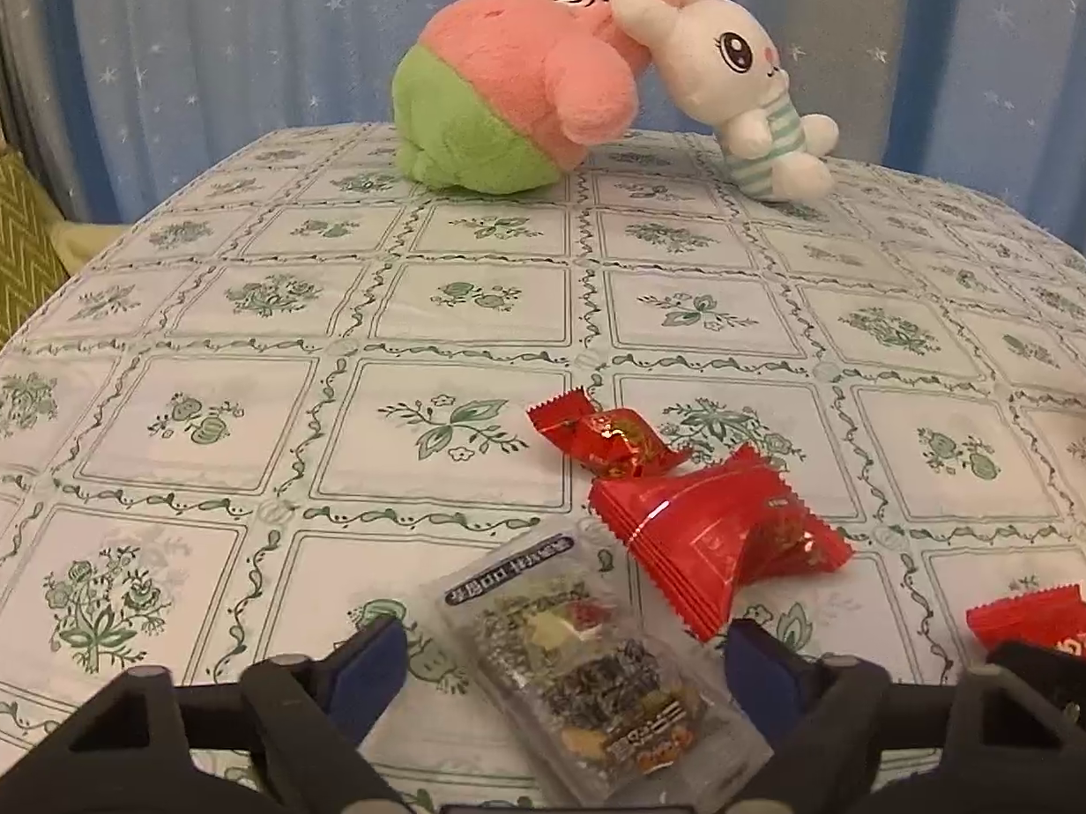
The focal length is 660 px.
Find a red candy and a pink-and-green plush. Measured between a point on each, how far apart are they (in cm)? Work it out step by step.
Red candy: at (613, 442), depth: about 20.0 cm
Pink-and-green plush: at (515, 80), depth: about 31.5 cm
Difference in the image plane: about 20.9 cm
Depth difference = 31.5 - 20.0 = 11.5 cm
Total distance = sqrt(difference in the image plane^2 + depth difference^2) = sqrt(20.9^2 + 11.5^2) = 23.9 cm
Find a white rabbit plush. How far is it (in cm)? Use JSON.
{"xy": [720, 69], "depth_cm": 34.5}
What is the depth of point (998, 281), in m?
0.372
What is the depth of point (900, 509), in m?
0.209
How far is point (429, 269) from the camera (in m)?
0.305
